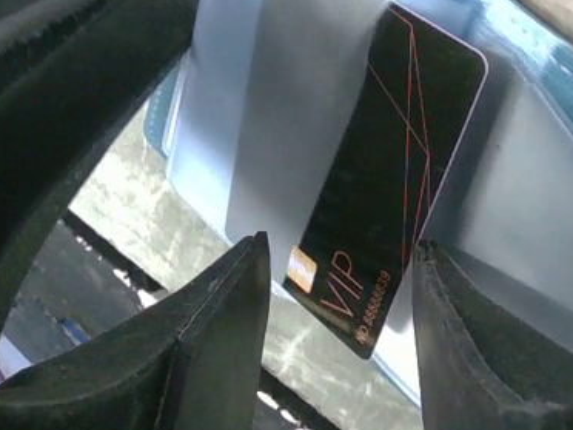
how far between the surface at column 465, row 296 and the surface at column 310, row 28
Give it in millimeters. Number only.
66
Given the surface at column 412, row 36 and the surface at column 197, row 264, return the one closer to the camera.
surface at column 412, row 36
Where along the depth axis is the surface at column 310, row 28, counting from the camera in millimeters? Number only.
137
